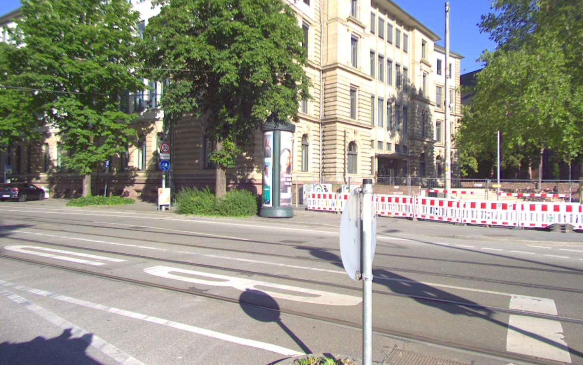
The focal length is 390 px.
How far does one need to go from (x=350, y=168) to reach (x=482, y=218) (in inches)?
594

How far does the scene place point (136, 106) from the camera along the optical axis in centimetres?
3285

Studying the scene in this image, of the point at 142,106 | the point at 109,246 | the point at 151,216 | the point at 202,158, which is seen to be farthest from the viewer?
the point at 142,106

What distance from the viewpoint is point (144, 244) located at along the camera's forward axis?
965 centimetres

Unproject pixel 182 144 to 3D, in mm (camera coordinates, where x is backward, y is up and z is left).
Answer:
(-29109, 2758, 8099)

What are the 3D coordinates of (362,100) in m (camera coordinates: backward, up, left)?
(-35.48, 7.27, -6.52)

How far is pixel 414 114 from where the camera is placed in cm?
4343

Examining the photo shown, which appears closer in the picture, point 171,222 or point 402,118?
point 171,222

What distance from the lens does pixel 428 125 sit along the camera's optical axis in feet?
152

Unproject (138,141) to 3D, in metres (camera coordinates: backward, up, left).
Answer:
(-32.86, 3.36, 12.77)

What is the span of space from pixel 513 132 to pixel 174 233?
25500 mm

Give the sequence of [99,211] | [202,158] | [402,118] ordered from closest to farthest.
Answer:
[99,211] → [202,158] → [402,118]

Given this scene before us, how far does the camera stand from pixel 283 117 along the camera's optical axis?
1765cm

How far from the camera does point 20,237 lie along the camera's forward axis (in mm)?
11301

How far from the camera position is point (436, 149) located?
167 ft

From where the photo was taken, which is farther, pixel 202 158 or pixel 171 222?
pixel 202 158

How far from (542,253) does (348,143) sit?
2508 centimetres

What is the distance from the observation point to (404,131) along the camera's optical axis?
43775mm

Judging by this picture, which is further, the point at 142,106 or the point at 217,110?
the point at 142,106

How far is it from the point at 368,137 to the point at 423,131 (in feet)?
43.6

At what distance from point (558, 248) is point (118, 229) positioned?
13.4 metres

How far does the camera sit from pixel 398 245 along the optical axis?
10.2 meters

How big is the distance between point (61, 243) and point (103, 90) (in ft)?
64.6
